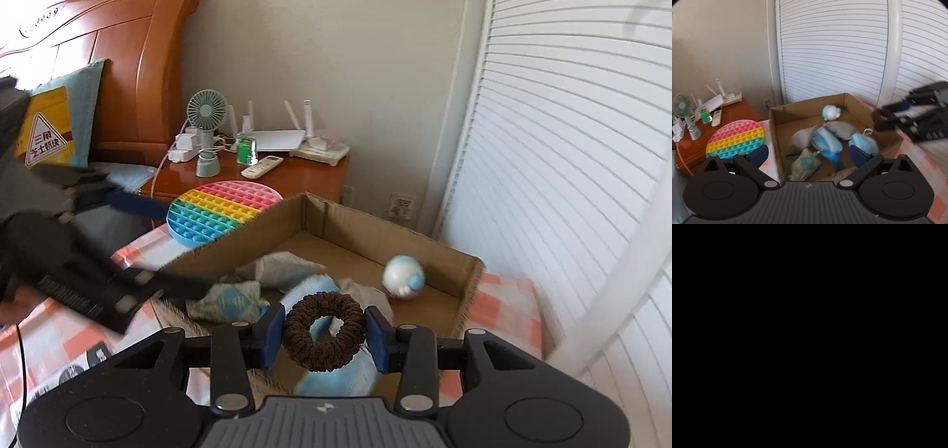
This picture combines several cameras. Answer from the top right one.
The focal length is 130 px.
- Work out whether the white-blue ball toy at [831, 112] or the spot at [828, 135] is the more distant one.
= white-blue ball toy at [831, 112]
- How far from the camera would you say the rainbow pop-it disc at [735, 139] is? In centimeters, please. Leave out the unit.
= 32.5
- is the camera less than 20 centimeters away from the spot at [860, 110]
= no
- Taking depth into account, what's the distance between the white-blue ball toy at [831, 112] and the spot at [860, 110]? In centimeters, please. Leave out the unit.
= 8.8
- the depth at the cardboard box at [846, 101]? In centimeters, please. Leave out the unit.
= 41.8
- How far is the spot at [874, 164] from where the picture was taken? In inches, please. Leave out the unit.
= 3.0
